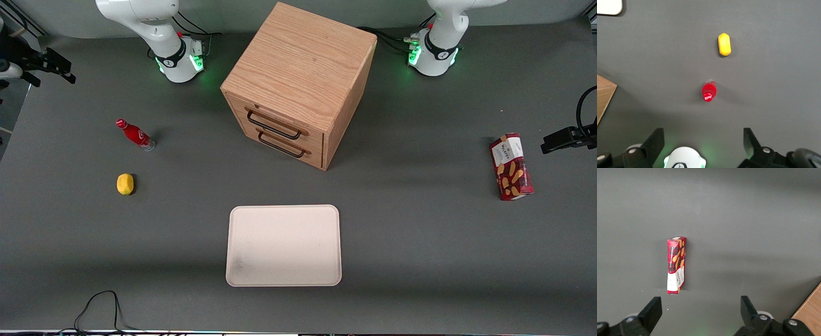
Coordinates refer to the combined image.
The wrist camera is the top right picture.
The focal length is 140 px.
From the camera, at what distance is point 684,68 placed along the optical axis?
553 mm

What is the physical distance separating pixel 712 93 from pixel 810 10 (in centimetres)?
50.1

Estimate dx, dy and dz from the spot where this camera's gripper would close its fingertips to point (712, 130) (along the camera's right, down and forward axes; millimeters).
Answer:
(15, 152, 443)

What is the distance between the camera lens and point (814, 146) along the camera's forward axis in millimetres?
610

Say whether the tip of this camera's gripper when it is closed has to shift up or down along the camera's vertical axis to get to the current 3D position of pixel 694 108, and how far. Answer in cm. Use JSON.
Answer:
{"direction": "down", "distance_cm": 5.1}

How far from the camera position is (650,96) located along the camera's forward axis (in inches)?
22.56

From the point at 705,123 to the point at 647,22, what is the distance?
47.8cm

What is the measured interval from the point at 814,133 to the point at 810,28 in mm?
452

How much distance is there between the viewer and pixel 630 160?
3.50 inches

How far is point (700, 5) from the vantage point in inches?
20.21

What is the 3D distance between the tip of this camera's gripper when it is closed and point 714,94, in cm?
28.3

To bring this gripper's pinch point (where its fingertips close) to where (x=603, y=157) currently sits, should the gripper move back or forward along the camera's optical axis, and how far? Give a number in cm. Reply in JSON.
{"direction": "back", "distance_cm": 6.1}

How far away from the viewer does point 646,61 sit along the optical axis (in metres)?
0.549

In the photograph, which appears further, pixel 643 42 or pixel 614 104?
pixel 614 104

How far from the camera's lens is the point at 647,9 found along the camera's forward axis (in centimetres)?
51.6

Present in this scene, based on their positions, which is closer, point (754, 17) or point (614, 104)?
point (754, 17)

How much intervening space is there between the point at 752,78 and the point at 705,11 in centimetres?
32.2

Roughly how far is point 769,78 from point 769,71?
0.026 metres

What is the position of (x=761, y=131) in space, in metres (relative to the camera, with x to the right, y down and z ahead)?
(0.225, 0.209, 0.598)

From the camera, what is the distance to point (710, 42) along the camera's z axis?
1.760ft

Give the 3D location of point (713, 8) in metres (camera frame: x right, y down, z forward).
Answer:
(0.012, -0.292, 0.515)

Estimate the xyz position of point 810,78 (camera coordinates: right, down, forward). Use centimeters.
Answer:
(41.9, -2.3, 56.0)

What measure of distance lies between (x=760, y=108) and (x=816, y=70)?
277 mm

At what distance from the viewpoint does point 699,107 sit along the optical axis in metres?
0.580
